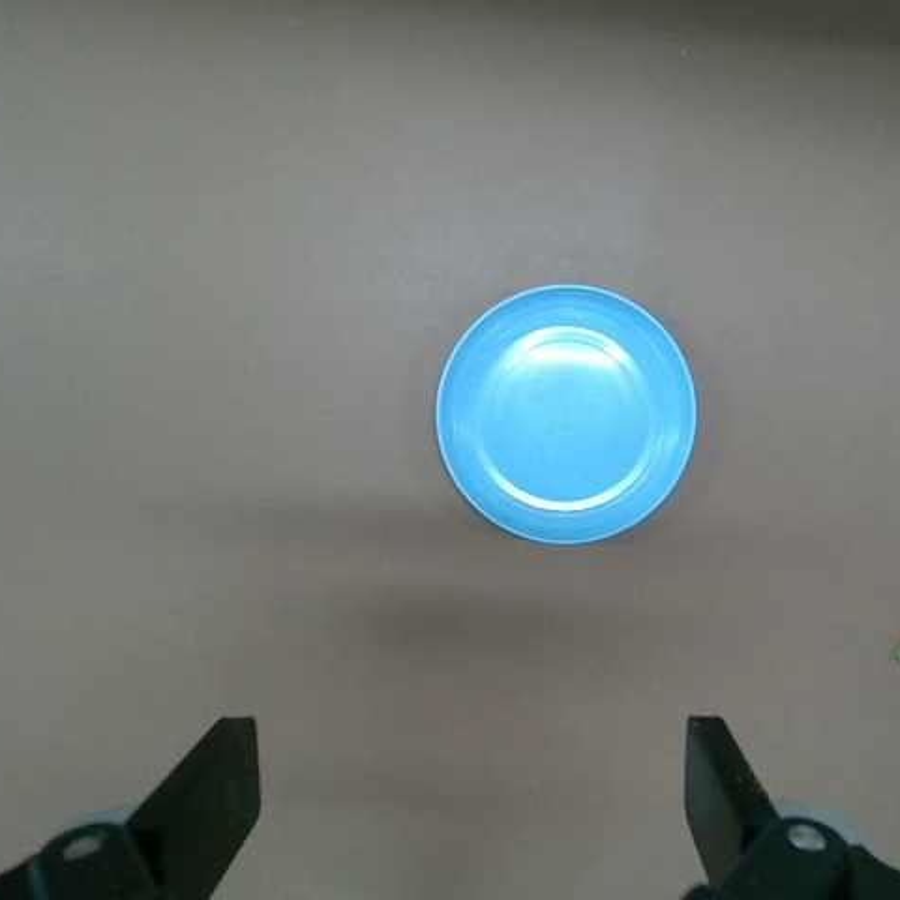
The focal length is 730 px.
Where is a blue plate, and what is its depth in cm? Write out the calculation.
Pixel: (567, 413)
Edges: (435, 414), (696, 414)
Size in pixels = 696 − 435 = 261 px
True size ≈ 19.9 cm
Depth = focal length × true size ÷ size in pixels = 730 × 19.9 ÷ 261 = 55.7 cm
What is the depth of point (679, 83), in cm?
55.3
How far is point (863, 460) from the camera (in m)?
0.590
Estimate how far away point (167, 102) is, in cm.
54.5
